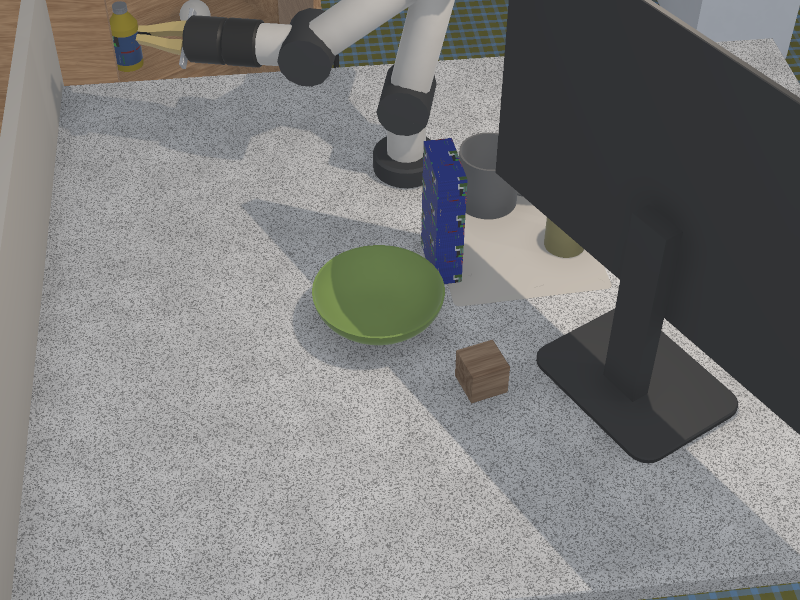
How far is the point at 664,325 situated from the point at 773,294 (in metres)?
0.37

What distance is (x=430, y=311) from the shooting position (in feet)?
5.49

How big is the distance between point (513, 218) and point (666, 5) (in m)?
2.13

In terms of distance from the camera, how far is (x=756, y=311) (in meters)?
1.35

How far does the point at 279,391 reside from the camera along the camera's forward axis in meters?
1.60

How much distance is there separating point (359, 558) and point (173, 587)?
20.6 cm

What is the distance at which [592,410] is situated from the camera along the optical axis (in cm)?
156.8

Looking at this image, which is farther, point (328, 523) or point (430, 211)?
point (430, 211)

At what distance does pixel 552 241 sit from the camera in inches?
69.48

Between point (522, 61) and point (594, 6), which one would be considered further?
point (522, 61)

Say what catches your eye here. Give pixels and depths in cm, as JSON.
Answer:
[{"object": "box", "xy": [443, 208], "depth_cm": 163.9}, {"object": "bowl", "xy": [378, 294], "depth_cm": 171.7}]

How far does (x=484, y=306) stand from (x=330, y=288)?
0.21 m

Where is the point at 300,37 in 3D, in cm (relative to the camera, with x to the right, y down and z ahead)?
(-13.4, -35.3, 171.6)

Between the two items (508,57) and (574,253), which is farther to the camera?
(574,253)

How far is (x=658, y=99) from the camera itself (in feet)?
4.41

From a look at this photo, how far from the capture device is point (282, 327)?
5.506 feet

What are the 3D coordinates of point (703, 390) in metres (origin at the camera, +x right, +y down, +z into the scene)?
(0.379, 0.113, 1.592)

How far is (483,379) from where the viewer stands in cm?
156.2
